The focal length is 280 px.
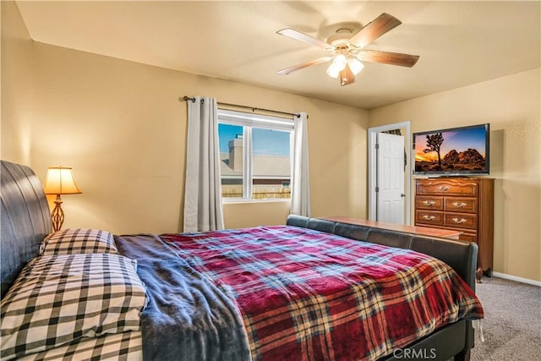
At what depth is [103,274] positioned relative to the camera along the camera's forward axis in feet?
3.34

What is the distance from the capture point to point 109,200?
3.05 meters

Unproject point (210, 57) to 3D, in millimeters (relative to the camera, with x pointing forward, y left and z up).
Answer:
(3039, 663, 1354)

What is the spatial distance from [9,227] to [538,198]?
4.76 m

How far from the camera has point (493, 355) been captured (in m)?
1.90

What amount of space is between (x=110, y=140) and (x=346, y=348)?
3.05m

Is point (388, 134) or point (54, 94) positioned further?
point (388, 134)

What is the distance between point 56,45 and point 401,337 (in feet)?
12.5

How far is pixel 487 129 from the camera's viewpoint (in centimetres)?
344

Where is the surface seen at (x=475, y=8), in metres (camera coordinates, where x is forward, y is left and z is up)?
(2.14, -1.58, 1.33)

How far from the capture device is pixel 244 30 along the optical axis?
2.49 m

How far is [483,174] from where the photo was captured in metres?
3.54

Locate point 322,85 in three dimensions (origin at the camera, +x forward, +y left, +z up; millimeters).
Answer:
(3949, -741, 1350)

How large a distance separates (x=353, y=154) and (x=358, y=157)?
5.6 inches

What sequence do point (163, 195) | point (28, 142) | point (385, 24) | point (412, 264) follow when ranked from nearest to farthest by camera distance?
1. point (412, 264)
2. point (385, 24)
3. point (28, 142)
4. point (163, 195)

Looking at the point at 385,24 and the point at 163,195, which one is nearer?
the point at 385,24

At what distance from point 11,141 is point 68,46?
1310mm

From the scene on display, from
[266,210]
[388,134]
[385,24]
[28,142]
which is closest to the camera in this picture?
[385,24]

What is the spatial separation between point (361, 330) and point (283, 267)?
0.49 m

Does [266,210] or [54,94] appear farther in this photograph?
[266,210]

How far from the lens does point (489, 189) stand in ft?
11.6

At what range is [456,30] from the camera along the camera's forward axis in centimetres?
246

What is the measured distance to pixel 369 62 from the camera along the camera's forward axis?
124 inches
